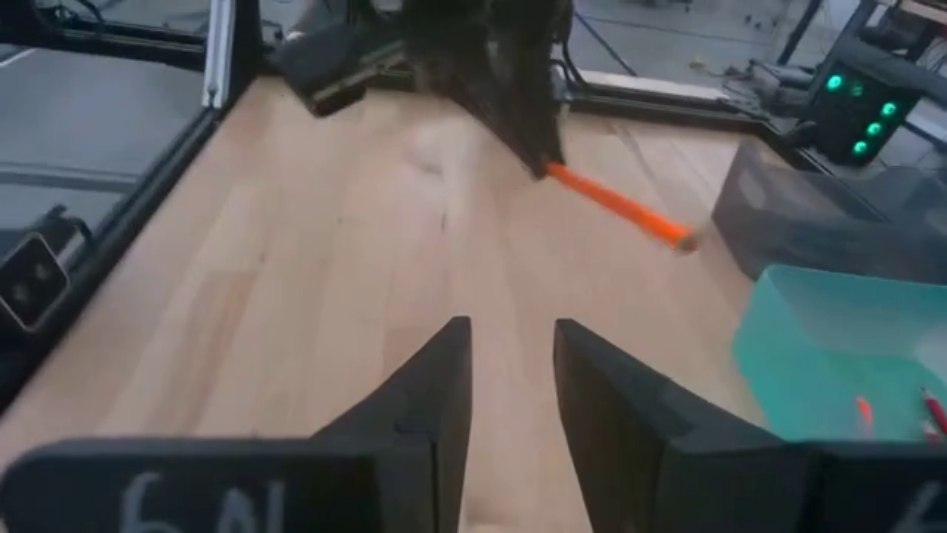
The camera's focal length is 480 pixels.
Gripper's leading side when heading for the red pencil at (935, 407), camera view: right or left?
right

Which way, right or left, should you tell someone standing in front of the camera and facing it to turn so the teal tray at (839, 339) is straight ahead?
left

